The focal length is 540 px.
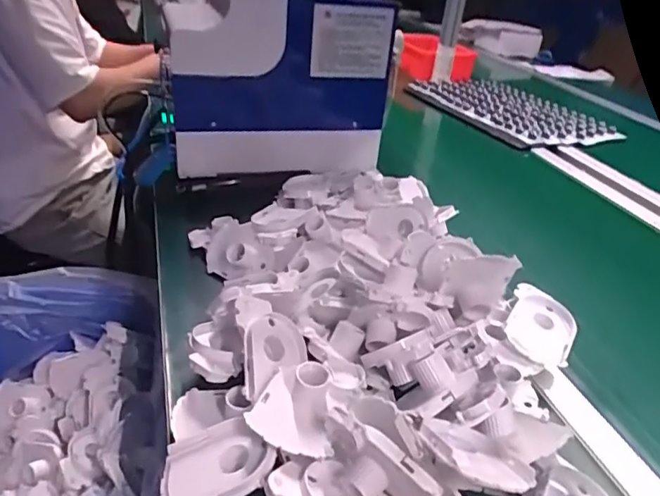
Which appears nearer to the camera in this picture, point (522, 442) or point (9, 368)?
point (522, 442)

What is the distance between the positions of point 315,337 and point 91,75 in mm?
656

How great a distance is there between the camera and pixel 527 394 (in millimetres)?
501

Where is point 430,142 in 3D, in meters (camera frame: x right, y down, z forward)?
(0.284, -0.296, 1.526)

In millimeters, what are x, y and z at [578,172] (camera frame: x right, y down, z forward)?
(518, -156, 1129)

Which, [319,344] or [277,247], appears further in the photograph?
[277,247]

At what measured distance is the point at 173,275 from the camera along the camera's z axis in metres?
0.675

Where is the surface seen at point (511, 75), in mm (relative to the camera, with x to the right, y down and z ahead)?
(606, -578, 1816)

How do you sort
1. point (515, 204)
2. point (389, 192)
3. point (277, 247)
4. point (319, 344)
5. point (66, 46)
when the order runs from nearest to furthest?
point (319, 344) → point (277, 247) → point (389, 192) → point (66, 46) → point (515, 204)

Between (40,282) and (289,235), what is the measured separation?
16.28 inches

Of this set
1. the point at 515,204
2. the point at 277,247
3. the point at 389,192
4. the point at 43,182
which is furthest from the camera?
the point at 515,204

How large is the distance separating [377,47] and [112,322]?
1.800ft

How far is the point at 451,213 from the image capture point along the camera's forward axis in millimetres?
716

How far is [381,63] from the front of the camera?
77.2cm

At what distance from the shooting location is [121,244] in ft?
3.397

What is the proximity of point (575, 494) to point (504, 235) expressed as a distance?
1331 mm

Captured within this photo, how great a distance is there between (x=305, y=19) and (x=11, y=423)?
2.273ft

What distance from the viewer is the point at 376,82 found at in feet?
2.666

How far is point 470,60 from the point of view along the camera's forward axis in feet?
4.621

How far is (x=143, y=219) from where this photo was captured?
3.131ft

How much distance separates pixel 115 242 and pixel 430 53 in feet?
3.150

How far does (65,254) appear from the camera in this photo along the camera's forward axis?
1081 mm

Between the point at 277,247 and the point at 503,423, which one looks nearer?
the point at 503,423
